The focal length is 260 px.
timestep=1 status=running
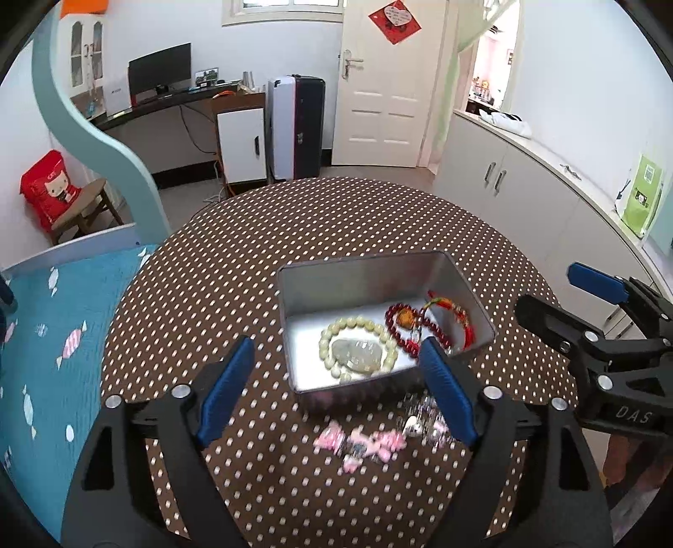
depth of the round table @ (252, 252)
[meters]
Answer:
It's roughly 0.288 m from the lens.
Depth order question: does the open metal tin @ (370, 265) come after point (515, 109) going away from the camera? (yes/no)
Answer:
no
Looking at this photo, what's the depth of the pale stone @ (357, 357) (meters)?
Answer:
Maybe 0.204 m.
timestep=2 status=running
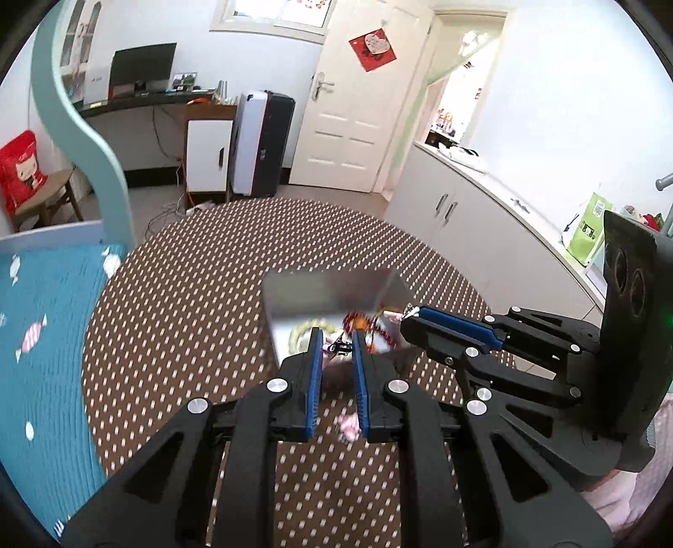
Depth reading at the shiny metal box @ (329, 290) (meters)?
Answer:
It's 0.264 m away.
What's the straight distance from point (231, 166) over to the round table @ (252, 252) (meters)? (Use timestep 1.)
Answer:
Looks like 1.354 m.
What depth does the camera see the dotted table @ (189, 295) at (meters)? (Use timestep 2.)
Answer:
It's 0.255 m away.
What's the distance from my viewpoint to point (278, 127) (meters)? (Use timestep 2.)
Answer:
It's 1.440 m away.
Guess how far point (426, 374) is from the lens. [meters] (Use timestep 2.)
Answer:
Somewhere near 0.261 m.
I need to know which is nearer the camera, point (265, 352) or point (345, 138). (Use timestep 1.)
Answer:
That would be point (265, 352).
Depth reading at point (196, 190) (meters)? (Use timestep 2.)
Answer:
The depth is 1.383 m.
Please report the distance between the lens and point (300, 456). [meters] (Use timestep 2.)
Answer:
Depth: 0.168 m.
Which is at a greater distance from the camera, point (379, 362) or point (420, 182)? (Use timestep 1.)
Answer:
I'd go with point (420, 182).
